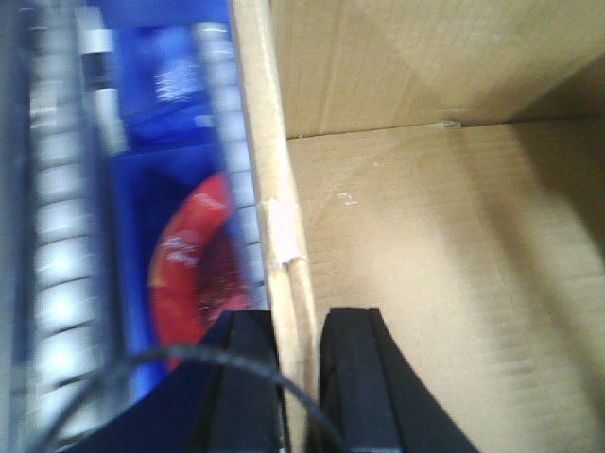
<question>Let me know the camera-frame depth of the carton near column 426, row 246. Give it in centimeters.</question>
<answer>32.7 centimeters</answer>
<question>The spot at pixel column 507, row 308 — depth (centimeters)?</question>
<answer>31.6 centimeters</answer>
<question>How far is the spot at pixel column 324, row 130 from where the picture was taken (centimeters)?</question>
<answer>35.7 centimeters</answer>
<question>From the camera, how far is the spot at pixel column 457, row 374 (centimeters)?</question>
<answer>29.3 centimeters</answer>
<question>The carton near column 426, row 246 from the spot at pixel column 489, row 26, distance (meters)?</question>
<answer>0.145 meters</answer>
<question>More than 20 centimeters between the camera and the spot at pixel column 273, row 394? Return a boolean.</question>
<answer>false</answer>
